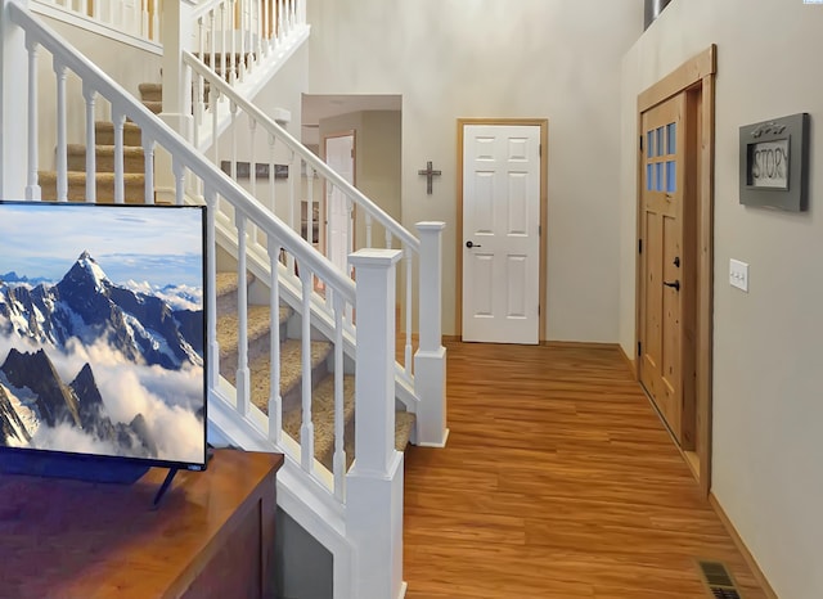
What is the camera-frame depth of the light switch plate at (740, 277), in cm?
287.6
